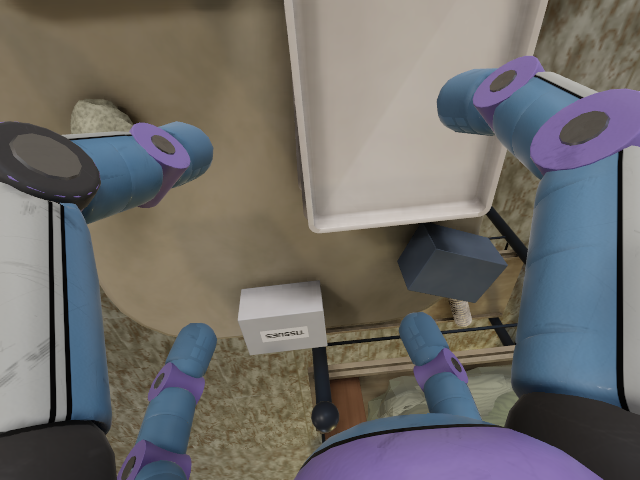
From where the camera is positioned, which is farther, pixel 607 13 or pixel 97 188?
pixel 607 13

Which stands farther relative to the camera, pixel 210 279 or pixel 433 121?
pixel 210 279

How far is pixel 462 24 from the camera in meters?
0.337

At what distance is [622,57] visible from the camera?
115.4 cm

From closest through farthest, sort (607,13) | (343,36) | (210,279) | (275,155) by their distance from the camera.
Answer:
(343,36) < (275,155) < (210,279) < (607,13)

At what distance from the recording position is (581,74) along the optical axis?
117.7cm

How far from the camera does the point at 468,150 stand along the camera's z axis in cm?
42.0

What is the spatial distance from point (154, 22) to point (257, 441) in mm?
2866

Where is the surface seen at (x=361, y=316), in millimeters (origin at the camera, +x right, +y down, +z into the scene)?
(82, 151, 710)

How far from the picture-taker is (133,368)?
6.472ft

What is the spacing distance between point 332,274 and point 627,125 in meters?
0.571

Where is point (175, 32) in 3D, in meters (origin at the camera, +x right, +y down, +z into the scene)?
(-0.155, -0.223, 0.387)

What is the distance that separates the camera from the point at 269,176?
0.503m

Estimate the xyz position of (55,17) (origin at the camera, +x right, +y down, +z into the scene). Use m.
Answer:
(-0.272, -0.229, 0.370)

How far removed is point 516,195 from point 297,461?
2.673 meters

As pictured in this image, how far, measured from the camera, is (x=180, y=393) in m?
0.171

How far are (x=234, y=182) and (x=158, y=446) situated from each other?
395 mm

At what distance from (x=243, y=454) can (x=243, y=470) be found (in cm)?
31.6

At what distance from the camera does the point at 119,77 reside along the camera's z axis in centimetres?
40.9

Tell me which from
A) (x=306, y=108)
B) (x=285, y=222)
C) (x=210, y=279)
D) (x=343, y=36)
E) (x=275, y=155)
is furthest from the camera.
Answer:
(x=210, y=279)

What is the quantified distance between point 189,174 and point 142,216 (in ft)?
1.478

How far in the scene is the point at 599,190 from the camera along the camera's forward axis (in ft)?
0.210

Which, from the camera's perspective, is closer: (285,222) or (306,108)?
(306,108)
